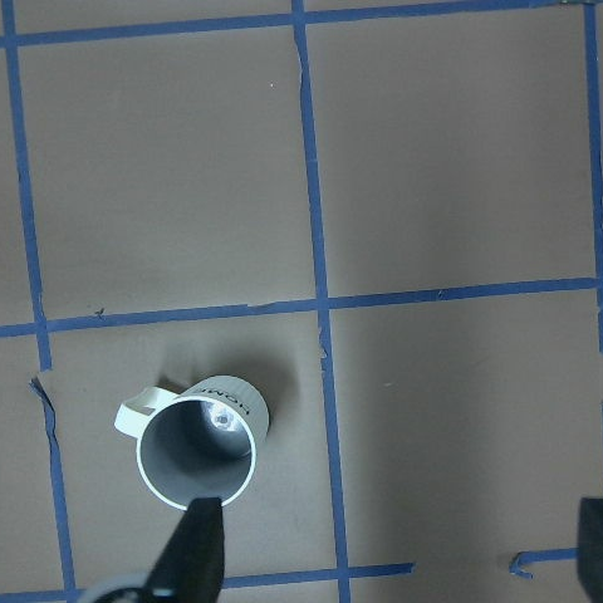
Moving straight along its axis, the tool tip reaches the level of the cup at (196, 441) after 0.33 m.
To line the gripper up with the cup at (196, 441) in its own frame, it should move 0.15 m left and 0.10 m down.
